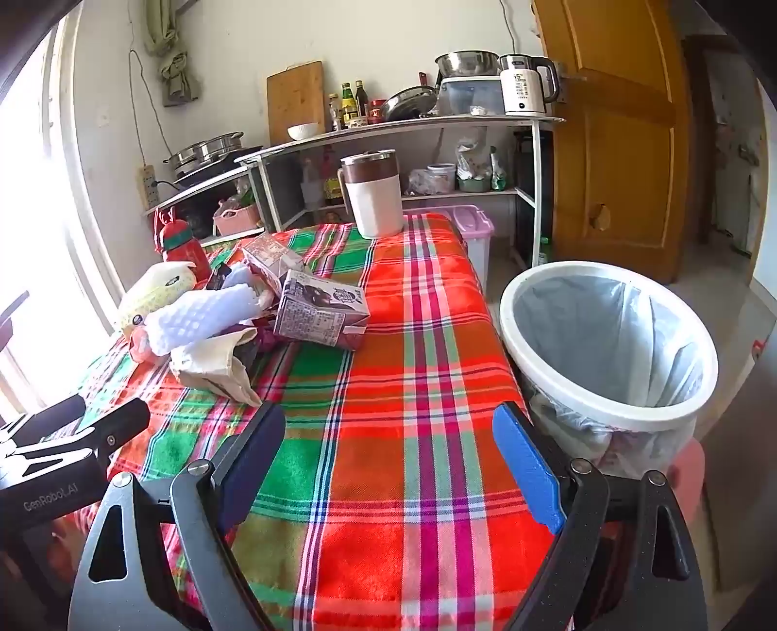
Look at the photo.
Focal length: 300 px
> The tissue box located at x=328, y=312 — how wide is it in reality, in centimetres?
approx. 6.9cm
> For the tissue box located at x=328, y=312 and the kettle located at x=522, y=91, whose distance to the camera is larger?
the kettle
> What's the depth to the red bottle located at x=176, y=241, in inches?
approx. 15.7in
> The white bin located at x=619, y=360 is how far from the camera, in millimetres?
approx. 296mm
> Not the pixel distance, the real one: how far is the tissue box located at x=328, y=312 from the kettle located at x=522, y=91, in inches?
approx. 38.8in
